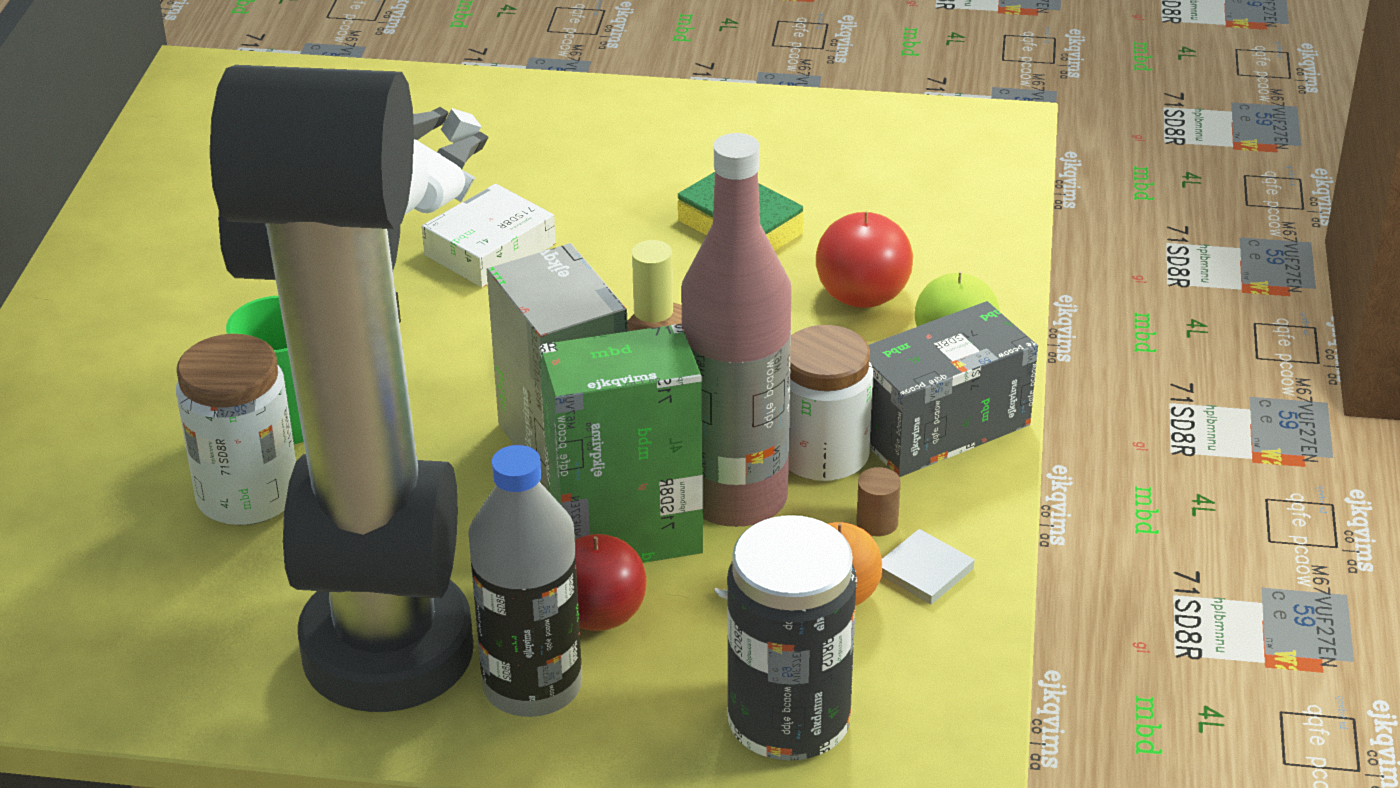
(1) How far away does the bottle @ (525, 591) sit from the point where this was shot? No need to be exact.
Solution: 1.5 meters.
(2) From this vantage point, how far off is the jar @ (829, 403)? No need to be exact.
Solution: 1.7 meters.
(3) Estimate how far from the lens point (9, 268) is. No need to be exact.
Solution: 2.0 meters.
